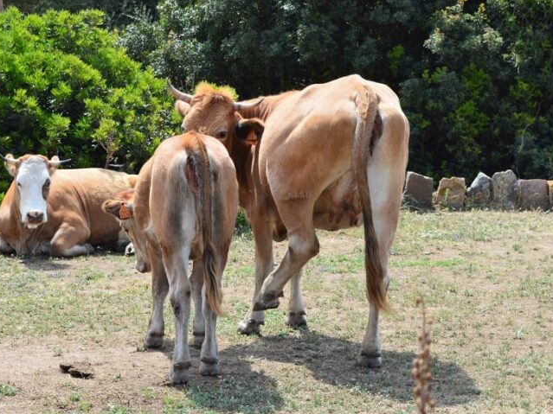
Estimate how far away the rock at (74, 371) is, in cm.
716.8
